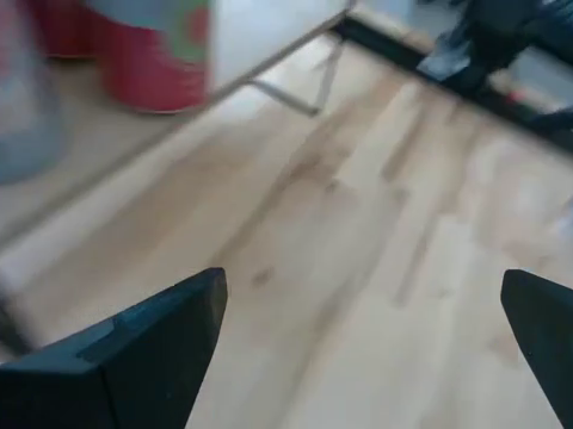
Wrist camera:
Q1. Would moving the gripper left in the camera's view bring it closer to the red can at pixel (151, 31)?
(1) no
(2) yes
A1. (2) yes

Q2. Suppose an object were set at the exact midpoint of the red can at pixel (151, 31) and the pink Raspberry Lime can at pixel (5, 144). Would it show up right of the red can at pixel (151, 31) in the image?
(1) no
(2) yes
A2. (1) no

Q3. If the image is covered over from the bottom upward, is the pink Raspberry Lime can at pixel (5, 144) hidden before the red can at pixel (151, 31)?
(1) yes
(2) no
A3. (1) yes

